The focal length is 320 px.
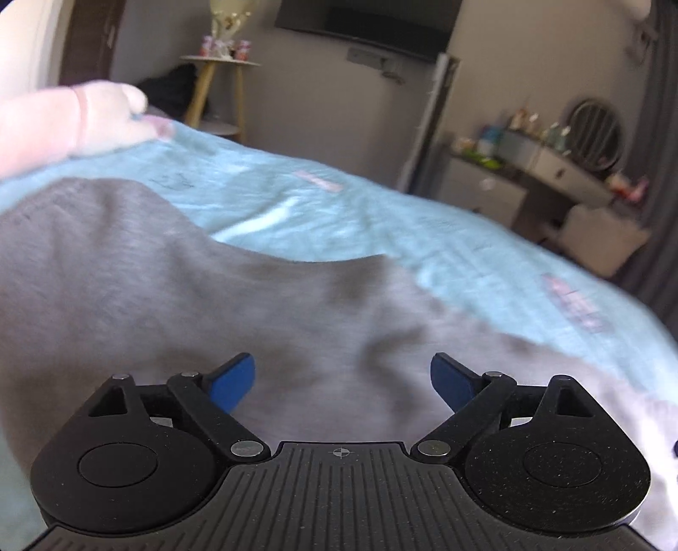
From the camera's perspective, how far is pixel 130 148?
16.73 inches

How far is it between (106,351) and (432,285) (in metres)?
0.278

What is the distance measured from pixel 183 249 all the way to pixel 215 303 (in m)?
0.062

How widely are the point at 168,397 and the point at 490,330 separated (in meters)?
0.224

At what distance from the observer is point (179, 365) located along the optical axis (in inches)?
5.87

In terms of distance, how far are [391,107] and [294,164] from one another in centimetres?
135.1

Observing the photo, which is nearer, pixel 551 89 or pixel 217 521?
pixel 217 521

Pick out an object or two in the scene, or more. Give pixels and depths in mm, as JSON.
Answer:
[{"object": "bed", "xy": [382, 229], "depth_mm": 378}, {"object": "grey pants", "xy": [170, 276], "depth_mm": 198}, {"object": "vanity", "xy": [551, 157], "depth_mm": 1140}]

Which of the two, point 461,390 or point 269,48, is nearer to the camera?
point 461,390

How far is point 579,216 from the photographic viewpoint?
1094mm

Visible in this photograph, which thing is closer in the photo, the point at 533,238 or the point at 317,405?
the point at 317,405

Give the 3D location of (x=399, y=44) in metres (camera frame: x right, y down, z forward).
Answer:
(0.305, -1.231, 1.305)

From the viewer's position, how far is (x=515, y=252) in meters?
0.460

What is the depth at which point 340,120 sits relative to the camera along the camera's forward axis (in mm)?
1632

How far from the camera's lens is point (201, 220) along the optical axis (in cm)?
30.0

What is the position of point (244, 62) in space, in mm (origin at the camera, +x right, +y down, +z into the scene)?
(-490, -1109, 1286)

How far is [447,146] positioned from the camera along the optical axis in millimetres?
1448

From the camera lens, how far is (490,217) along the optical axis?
4.401 feet
